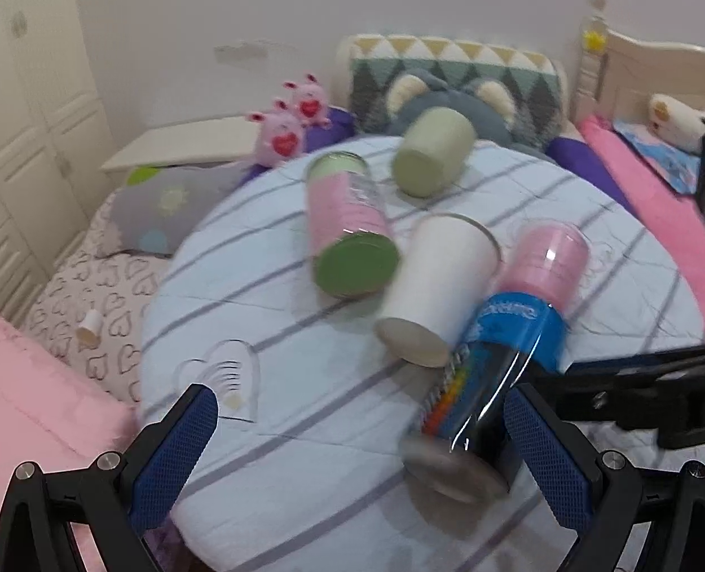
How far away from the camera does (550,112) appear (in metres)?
0.83

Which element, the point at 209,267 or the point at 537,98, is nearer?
the point at 209,267

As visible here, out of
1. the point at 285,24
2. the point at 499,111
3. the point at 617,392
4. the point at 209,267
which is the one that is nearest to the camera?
the point at 617,392

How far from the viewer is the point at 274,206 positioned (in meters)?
0.36

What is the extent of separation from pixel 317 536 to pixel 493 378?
0.12 metres

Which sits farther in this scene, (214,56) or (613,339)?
(214,56)

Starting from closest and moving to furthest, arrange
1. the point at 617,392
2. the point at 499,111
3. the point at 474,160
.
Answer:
the point at 617,392 < the point at 474,160 < the point at 499,111

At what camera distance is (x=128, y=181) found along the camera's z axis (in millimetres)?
1047

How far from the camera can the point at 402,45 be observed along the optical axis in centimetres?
89.2

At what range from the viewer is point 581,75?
83.0 centimetres

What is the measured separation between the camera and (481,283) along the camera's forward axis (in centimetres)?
21.0

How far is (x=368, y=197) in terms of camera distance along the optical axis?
25.9cm

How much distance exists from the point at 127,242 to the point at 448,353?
114.9 cm

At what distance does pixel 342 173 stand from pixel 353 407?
0.18 meters

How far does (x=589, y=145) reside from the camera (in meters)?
0.80

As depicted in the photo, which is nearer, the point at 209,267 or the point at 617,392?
the point at 617,392

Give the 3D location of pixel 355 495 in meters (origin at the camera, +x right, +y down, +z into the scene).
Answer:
(0.001, 0.115, 0.166)

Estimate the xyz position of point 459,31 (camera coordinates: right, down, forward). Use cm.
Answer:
(35.3, -84.7, 88.8)

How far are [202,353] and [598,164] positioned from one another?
97.3 centimetres

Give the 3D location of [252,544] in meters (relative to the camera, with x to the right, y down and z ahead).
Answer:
(-0.055, 0.142, 0.146)

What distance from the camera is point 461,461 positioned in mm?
129

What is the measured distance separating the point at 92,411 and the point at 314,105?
868 mm

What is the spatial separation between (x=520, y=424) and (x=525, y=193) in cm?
34.1
